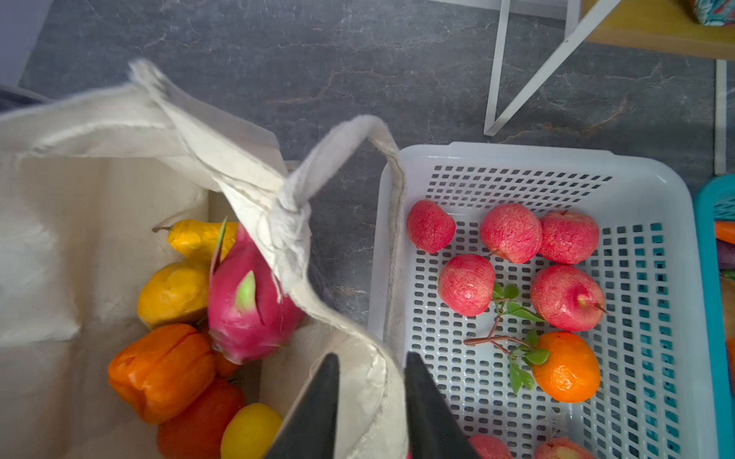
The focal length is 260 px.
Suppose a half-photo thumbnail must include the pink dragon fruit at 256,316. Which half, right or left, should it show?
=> Left.
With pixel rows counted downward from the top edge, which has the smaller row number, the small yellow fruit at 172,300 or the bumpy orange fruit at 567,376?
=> The small yellow fruit.
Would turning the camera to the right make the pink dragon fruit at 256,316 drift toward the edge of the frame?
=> Yes.
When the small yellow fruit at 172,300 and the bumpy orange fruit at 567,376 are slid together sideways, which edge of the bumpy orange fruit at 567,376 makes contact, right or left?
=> Left.
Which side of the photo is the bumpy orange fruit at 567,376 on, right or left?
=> Right.
